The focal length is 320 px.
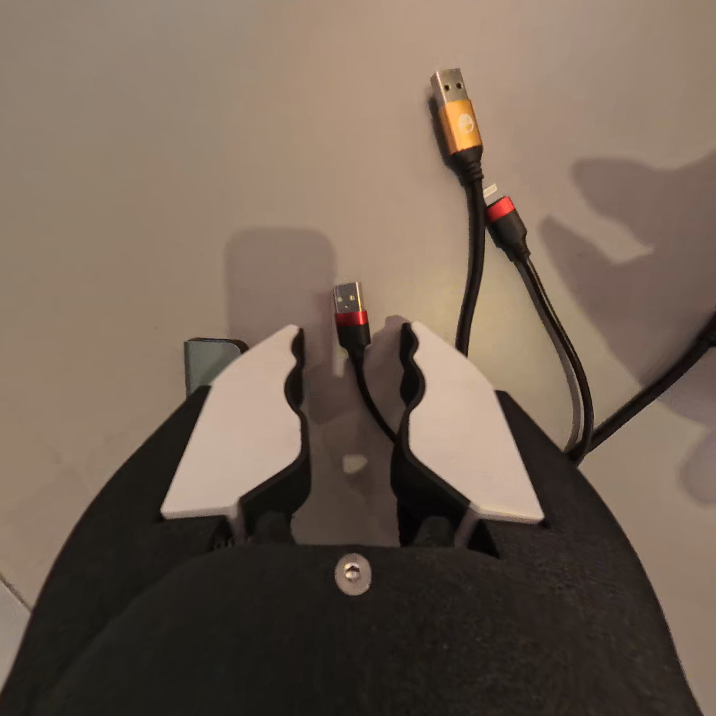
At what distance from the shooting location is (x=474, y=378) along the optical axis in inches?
3.82

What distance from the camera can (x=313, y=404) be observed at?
0.512 ft

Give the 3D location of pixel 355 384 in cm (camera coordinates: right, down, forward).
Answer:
(-0.2, 1.2, 15.3)

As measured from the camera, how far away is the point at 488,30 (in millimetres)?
124

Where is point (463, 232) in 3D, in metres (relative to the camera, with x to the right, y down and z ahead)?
(0.046, -0.055, 0.139)

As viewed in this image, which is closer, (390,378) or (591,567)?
(591,567)

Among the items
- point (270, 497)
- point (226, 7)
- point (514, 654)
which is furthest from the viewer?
point (226, 7)

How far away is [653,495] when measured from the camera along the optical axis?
15.7cm

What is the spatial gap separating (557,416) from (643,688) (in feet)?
0.405

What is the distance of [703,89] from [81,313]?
282 mm

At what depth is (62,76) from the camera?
13.3 centimetres

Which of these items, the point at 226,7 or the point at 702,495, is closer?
the point at 226,7

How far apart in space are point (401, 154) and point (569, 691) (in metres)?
0.158

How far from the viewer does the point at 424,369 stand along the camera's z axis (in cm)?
10.0

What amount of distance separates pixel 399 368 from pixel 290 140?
0.110 m

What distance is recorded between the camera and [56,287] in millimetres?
150

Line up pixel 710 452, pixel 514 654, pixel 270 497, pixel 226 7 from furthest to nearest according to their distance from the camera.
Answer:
pixel 710 452, pixel 226 7, pixel 270 497, pixel 514 654

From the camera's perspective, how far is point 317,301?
0.482 ft

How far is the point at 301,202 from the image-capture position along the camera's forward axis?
0.456 ft

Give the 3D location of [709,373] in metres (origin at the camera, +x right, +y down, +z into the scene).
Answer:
(0.158, 0.007, 0.145)

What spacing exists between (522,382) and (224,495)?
0.441 feet

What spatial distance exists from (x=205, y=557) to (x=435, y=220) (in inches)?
5.46

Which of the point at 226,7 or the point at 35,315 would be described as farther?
the point at 35,315
